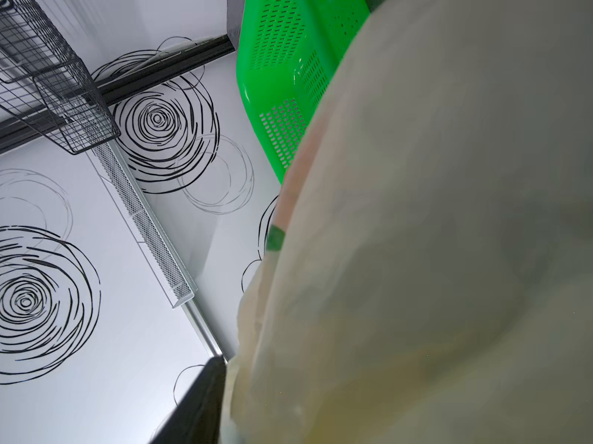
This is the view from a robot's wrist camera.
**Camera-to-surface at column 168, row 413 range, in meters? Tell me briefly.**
It's roughly 0.571 m from the lens.

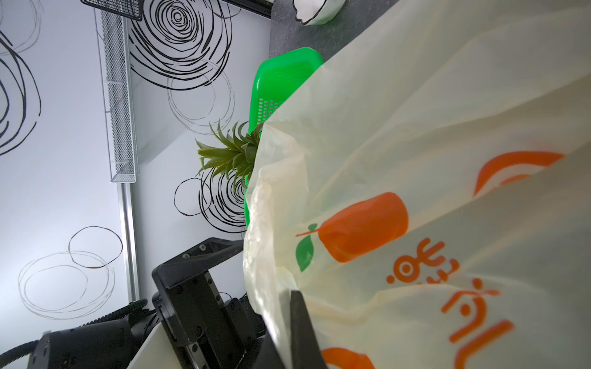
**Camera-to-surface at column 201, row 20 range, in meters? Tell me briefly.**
It's roughly 0.582 m from the lens.

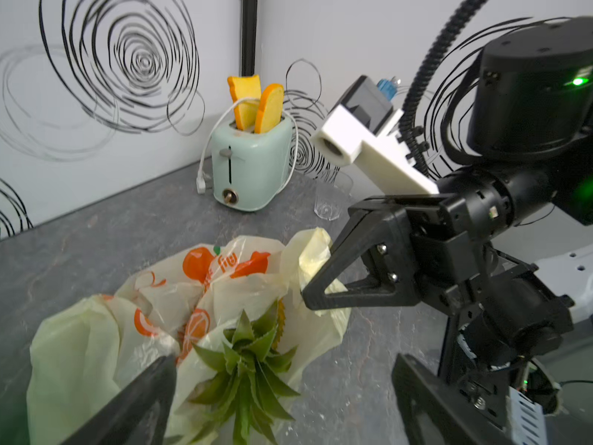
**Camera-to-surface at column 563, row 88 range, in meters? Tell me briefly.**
It's roughly 0.144 m from the lens.

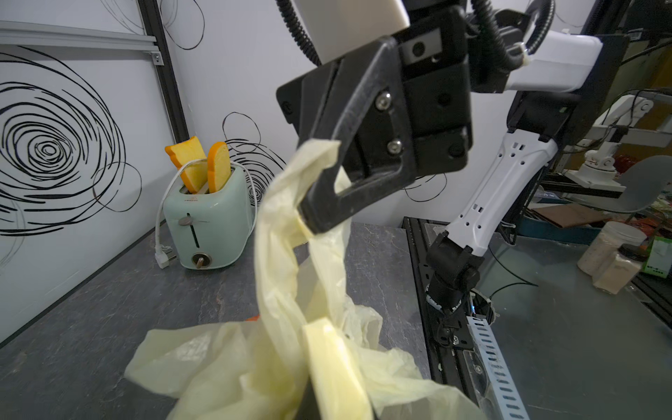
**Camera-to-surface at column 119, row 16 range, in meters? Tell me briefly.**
It's roughly 0.543 m from the lens.

